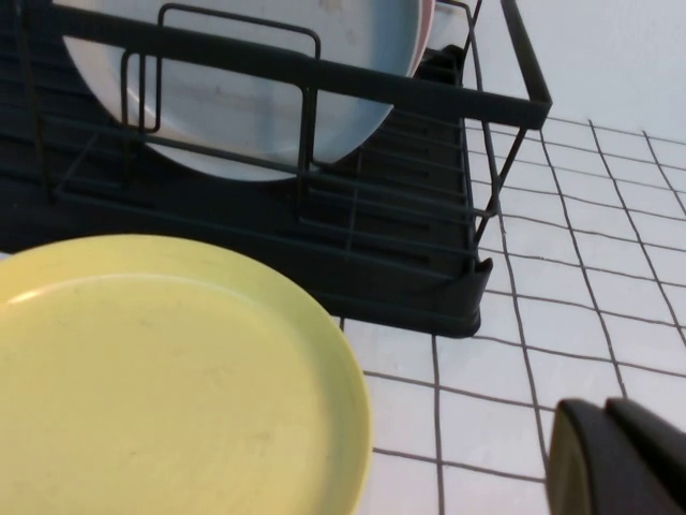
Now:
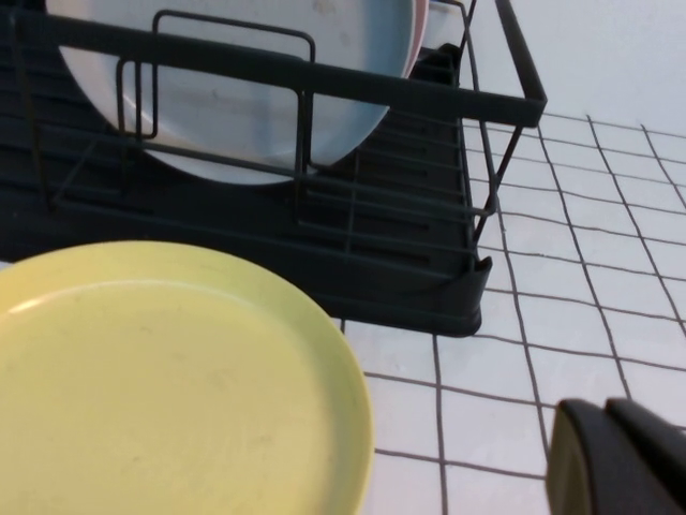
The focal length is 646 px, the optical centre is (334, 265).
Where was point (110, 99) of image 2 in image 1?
[114, 92]
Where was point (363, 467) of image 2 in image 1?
[361, 466]
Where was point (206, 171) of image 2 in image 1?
[208, 166]
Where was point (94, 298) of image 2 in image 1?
[94, 291]
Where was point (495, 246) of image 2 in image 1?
[496, 248]
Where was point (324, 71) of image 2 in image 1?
[328, 68]
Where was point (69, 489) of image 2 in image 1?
[65, 482]
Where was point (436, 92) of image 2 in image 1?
[440, 92]
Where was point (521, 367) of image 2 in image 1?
[519, 369]
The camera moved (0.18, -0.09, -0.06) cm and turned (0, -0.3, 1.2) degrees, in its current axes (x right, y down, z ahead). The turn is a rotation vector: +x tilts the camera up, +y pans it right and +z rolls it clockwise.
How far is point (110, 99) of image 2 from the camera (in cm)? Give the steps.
Same point in image 1: (114, 92)
Lens distortion: small
With the camera's turn undone = (114, 92) rotated by (0, 0.3, -1.2) degrees = (114, 97)
Shift in x = 114 - 110 = 4 px, too small to triangulate
Depth by eye ~ 36.0 cm
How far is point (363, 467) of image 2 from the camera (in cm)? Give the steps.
Same point in image 1: (361, 466)
Lens distortion: small
With the camera's turn undone = (361, 466) rotated by (0, 0.3, -1.2) degrees = (369, 465)
Shift in x = 369 - 363 = 6 px, too small to triangulate
Depth by eye ~ 25.1 cm
